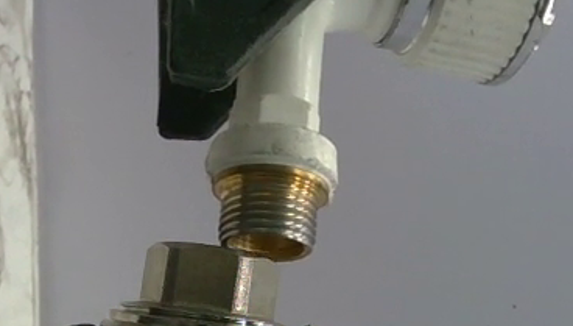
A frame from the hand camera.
Does pixel (103, 33) appear deeper in the image than pixel (176, 290)? Return a boolean. -> True
From where this photo was taken, how far away is pixel (186, 74)? -> I'd say 5.3 inches.
So how far away from us is pixel (380, 163) in this picture? -> It's roughly 28.3 inches from the lens.
